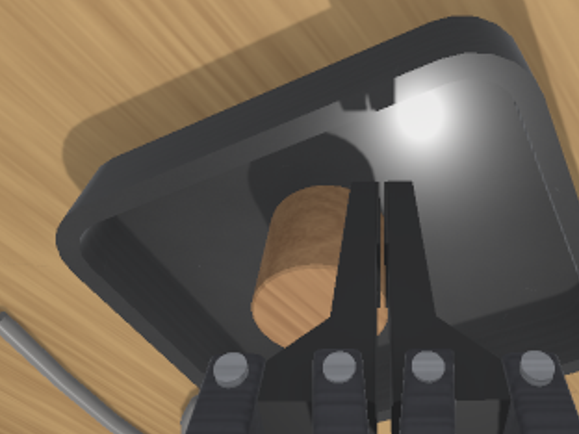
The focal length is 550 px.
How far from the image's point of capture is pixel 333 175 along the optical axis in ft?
0.577

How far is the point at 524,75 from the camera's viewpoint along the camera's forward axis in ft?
0.400

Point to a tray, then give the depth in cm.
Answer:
(425,140), 16.3 cm

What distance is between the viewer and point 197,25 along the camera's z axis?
152mm

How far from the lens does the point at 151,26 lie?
0.154 meters

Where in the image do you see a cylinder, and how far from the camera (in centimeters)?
[305, 264], 15.3 centimeters

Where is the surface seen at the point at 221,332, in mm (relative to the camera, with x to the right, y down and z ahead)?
(-25, 45, 233)

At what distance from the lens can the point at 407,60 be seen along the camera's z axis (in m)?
0.131

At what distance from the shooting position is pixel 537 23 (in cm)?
13.6

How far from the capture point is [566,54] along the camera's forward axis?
5.55 inches

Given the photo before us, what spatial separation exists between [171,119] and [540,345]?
15.4cm

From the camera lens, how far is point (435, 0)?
13.7 centimetres

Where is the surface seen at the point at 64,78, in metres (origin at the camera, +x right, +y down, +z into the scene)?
(-0.065, -0.041, 0.169)
